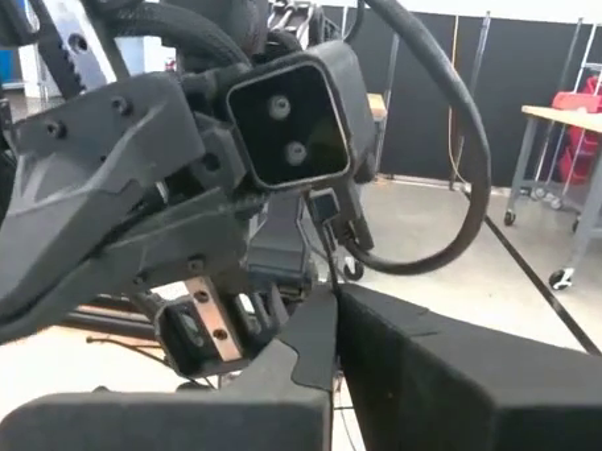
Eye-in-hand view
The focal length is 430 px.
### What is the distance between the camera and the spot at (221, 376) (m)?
0.203 m

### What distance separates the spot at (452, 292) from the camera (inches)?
99.6 in

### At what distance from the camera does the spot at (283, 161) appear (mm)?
169 mm

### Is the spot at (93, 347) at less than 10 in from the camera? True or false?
False

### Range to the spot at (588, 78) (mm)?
3836 mm

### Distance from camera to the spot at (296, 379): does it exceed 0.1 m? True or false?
False

